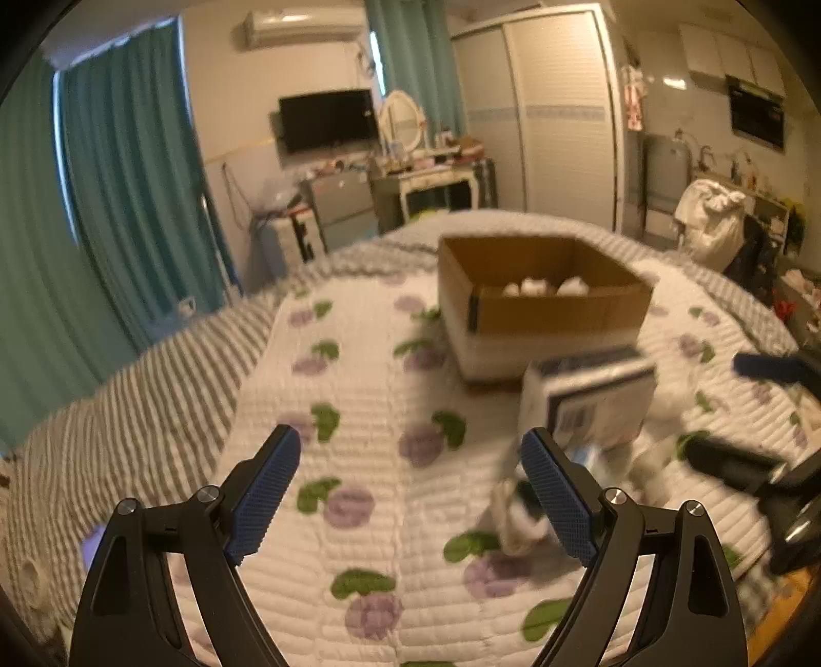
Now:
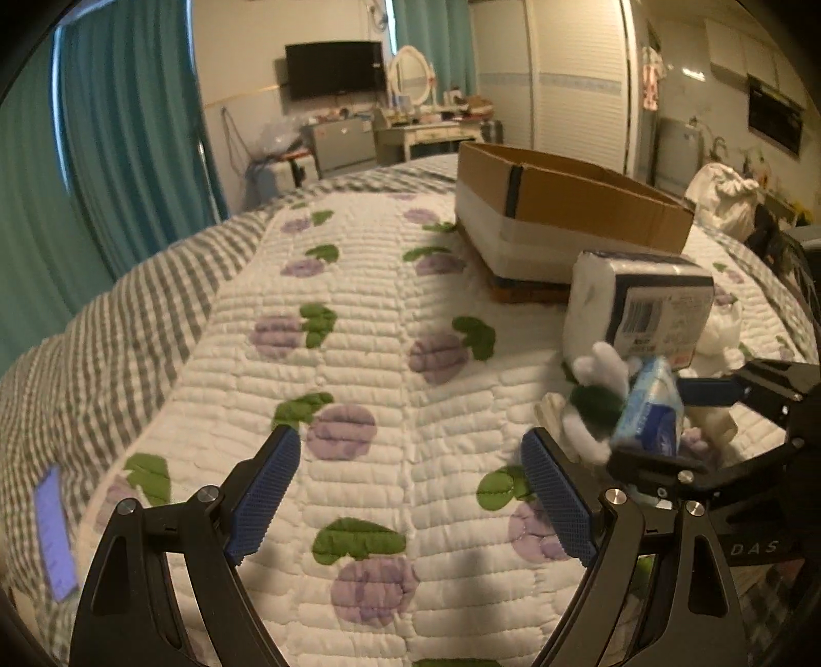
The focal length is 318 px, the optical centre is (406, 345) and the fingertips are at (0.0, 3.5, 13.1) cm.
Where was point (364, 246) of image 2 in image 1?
[360, 341]
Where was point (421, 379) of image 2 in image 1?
[408, 464]
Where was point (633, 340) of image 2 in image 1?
[572, 434]
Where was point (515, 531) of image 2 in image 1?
[468, 576]
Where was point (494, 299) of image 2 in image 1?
[468, 392]
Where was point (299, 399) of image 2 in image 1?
[316, 483]
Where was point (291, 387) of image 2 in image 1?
[309, 474]
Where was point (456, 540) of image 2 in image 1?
[428, 582]
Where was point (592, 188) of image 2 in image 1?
[544, 301]
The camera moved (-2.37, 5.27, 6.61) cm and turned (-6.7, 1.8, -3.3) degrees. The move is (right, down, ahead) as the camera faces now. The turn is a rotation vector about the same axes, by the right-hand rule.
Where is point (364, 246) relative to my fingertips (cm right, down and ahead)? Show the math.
In image 1: (360, 341)
Lens distortion: too large to triangulate
Depth ~ 33.1 cm
Right of the camera ~ -4.6 cm
Down from the camera ~ -10.8 cm
From the fingertips = (right, down, depth) - fingertips = (-4.6, -10.8, 33.1) - (0.0, 3.5, 13.1) = (-4.6, -14.3, 20.0) cm
Would the fingertips close on that exact spot? no
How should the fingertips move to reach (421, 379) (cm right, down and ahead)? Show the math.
In image 1: (408, 464)
Lens distortion: too large to triangulate
Depth ~ 22.5 cm
Right of the camera = (x - centre x) * depth / focal length = (421 - 406) * 22.5 / 318 = 1.1 cm
Down from the camera = (y - centre y) * depth / focal length = (379 - 345) * 22.5 / 318 = 2.4 cm
From the fingertips = (right, down, depth) - fingertips = (1.1, 2.4, 22.5) - (0.0, 3.5, 13.1) = (1.1, -1.1, 9.4) cm
Would the fingertips close on that exact spot? no
